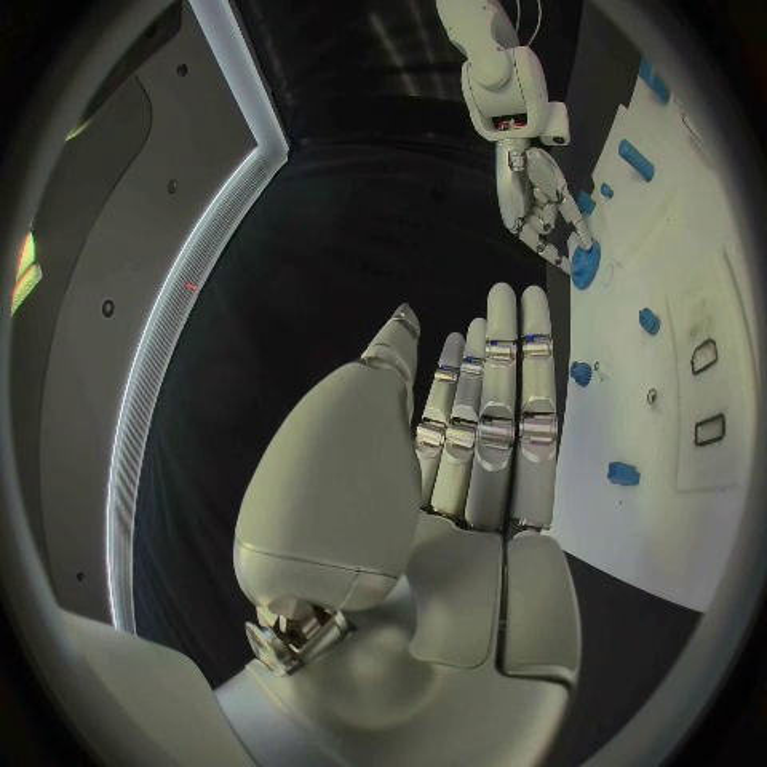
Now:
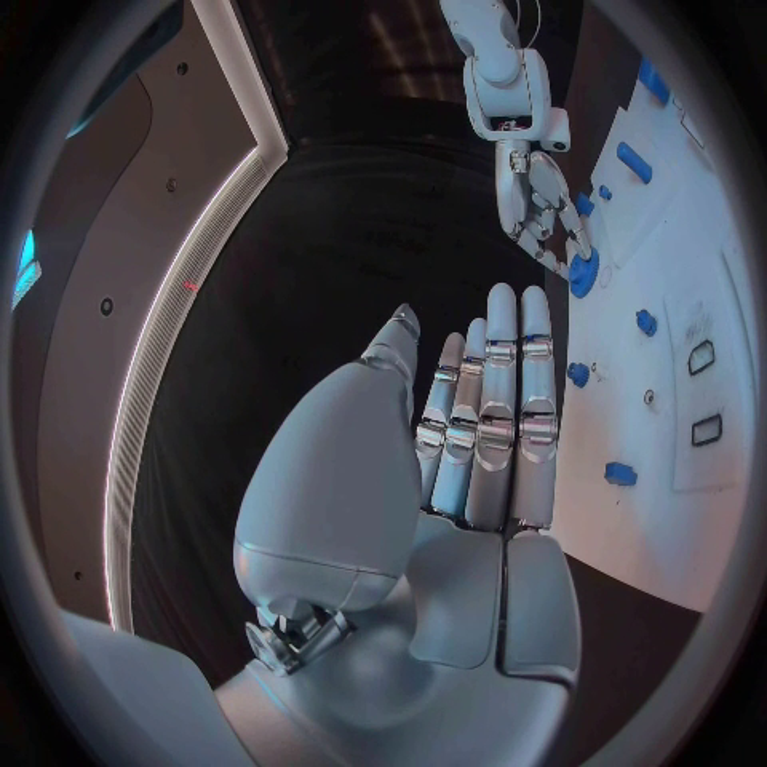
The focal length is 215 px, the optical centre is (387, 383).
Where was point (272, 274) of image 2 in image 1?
[273, 274]
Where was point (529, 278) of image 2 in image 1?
[529, 278]
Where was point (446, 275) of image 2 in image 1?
[447, 275]
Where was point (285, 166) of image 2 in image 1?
[285, 167]
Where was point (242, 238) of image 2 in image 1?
[242, 240]
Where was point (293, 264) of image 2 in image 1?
[293, 265]
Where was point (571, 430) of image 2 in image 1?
[573, 430]
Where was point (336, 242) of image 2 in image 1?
[336, 242]
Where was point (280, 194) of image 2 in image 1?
[280, 195]
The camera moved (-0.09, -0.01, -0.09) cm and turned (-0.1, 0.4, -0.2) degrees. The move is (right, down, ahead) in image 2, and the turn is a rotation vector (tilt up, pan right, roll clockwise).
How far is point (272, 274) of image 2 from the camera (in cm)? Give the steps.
Same point in image 1: (273, 274)
Lens distortion: too large to triangulate
Depth: about 78.1 cm
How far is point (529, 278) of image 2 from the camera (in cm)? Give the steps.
Same point in image 1: (529, 278)
Lens distortion: too large to triangulate
Depth: about 61.7 cm
